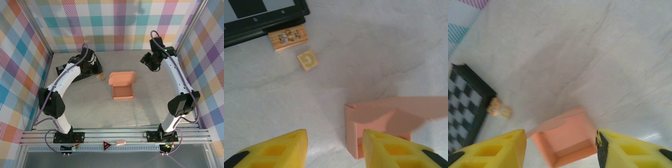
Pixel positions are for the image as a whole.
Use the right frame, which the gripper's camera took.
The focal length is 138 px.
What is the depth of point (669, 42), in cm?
25.3
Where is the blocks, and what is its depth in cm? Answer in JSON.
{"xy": [495, 106], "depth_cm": 43.9}
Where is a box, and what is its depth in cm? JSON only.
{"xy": [568, 138], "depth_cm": 36.4}
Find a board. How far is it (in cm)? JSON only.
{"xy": [462, 102], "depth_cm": 46.2}
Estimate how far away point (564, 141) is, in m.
0.371
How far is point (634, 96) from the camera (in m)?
0.290
